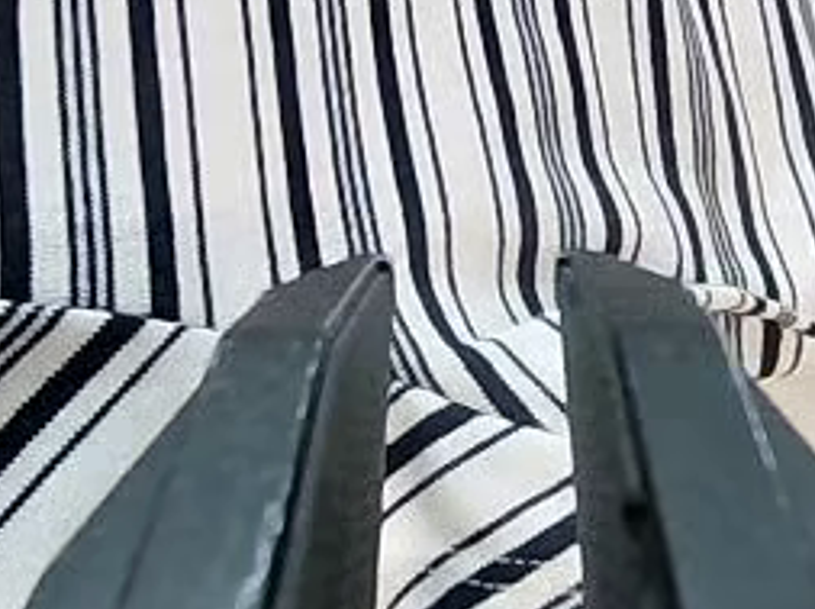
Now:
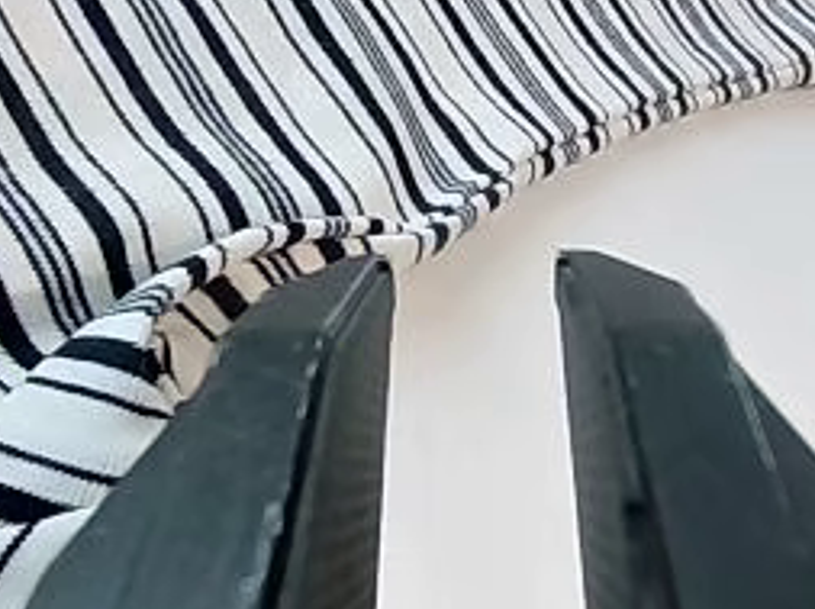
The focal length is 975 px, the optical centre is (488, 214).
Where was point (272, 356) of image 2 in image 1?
on the gripper
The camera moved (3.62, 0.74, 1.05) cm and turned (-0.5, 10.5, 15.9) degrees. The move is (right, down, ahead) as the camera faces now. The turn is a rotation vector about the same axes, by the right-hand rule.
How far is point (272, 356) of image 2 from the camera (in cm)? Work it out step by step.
Match in image 1: it moves with the camera, so can't triangulate
Depth ≈ 7.5 cm
